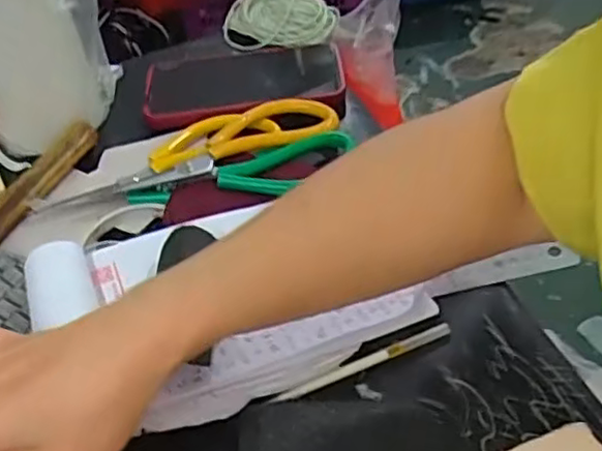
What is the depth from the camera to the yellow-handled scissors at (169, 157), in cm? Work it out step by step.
Edges: (33, 209), (331, 107)
Actual span across the view ≈ 23.5 cm
Span in the image = √((331 − 33)² + (209 − 107)²) = 315 px
Focal length ≈ 690 px
Depth = focal length × actual span / span in the image = 690 × 23.5 / 315 = 51.5 cm
